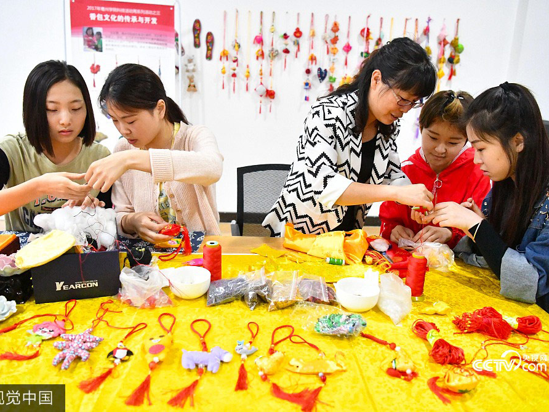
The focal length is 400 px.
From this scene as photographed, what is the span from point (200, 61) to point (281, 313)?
3055 millimetres

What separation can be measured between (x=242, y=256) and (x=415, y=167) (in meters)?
1.02

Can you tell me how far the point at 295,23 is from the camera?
3604mm

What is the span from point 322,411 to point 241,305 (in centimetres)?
44

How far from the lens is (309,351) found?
995mm

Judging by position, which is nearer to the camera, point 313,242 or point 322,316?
point 322,316

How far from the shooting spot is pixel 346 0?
3.57 m

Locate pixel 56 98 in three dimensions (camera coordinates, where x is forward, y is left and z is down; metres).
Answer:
(1.59, 0.85, -0.42)

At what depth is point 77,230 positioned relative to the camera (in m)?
1.27

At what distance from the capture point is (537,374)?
3.13 feet

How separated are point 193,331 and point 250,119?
3.02 metres

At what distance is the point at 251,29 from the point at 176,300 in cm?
302

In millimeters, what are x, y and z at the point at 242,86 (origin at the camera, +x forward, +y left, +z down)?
(3753, 300, -1108)

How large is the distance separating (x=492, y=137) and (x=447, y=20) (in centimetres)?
290

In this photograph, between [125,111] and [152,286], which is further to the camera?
[125,111]

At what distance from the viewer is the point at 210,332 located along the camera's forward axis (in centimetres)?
106

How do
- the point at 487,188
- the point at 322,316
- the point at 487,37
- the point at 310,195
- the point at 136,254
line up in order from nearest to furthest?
the point at 322,316 < the point at 136,254 < the point at 310,195 < the point at 487,188 < the point at 487,37

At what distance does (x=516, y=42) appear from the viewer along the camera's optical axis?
12.3 feet

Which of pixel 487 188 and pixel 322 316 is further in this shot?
pixel 487 188

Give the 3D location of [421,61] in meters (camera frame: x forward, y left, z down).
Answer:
(1.49, -0.54, -0.53)

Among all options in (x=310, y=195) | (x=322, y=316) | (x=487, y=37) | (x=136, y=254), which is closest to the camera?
(x=322, y=316)

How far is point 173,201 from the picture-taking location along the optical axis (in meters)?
1.79

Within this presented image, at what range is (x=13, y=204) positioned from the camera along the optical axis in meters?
1.40
